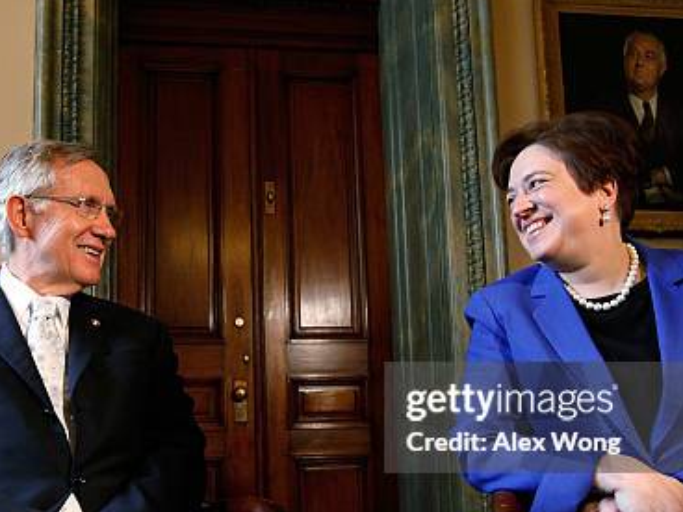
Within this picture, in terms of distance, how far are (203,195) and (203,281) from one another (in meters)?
0.39

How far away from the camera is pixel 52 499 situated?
1.41m

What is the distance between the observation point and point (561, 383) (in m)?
1.54

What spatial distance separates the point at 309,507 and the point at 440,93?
1.82 meters

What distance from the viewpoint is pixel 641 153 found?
181 cm

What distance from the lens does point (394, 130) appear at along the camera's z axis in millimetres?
3684

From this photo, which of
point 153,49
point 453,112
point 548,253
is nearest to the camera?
point 548,253

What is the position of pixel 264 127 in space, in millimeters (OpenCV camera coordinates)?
(-356, -590, 3748)

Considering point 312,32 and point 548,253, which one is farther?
point 312,32

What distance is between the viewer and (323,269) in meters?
3.70

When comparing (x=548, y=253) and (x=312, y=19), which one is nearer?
(x=548, y=253)

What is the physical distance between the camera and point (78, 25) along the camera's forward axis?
280 cm

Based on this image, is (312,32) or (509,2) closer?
(509,2)

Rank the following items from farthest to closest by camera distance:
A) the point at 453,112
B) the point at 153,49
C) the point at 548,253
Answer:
the point at 153,49
the point at 453,112
the point at 548,253

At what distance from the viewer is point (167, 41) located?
372 centimetres

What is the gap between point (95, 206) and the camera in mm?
1707

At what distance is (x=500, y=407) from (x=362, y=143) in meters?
2.44

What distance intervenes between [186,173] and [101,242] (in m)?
1.97

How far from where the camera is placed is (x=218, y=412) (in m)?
3.47

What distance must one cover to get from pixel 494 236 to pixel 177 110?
159 centimetres

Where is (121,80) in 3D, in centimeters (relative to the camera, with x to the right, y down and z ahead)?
(-99, -79, 362)

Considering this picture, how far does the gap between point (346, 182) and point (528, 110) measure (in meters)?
0.94

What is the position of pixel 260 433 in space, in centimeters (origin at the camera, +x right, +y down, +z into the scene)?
(-35, 77, 351)
